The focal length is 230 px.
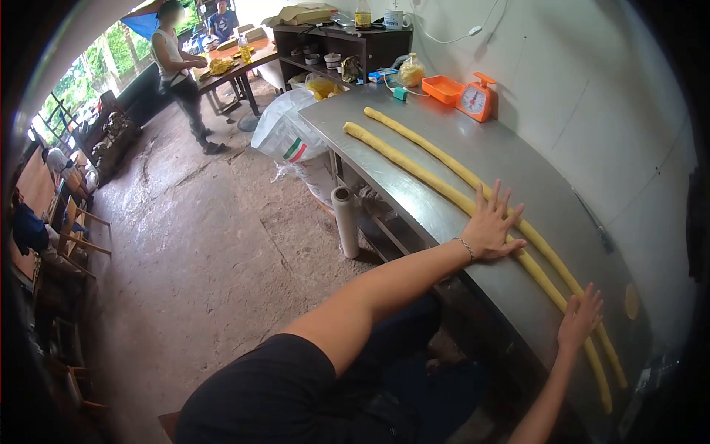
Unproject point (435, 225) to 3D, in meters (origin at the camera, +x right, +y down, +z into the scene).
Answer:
(0.176, 0.006, 0.480)

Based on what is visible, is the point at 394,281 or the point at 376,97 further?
the point at 376,97

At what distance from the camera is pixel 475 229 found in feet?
1.42

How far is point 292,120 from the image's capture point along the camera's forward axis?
0.79 meters

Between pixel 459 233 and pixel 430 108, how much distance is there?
507 mm

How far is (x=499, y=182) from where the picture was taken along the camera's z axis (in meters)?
0.45

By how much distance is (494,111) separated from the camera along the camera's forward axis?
2.224 ft

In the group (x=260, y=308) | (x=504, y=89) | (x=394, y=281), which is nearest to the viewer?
(x=394, y=281)

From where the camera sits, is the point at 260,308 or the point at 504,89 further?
the point at 260,308

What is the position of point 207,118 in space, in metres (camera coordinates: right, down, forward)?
(-1.924, -1.351, 2.262)

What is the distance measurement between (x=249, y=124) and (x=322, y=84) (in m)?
1.12

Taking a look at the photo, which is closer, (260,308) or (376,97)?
(376,97)

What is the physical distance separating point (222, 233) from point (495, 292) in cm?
151.8

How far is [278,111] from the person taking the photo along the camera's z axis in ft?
3.02

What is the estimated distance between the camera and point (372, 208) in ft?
2.88

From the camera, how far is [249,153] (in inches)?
68.71

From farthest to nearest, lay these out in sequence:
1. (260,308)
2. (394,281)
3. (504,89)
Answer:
1. (260,308)
2. (504,89)
3. (394,281)

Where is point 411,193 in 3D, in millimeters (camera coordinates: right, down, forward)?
(131, -69, 521)

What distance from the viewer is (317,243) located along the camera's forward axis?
4.294 feet

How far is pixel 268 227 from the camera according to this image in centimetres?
136.8

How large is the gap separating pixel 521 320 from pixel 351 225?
0.73 m

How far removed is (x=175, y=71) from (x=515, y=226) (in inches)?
89.01

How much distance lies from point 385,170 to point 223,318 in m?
1.17
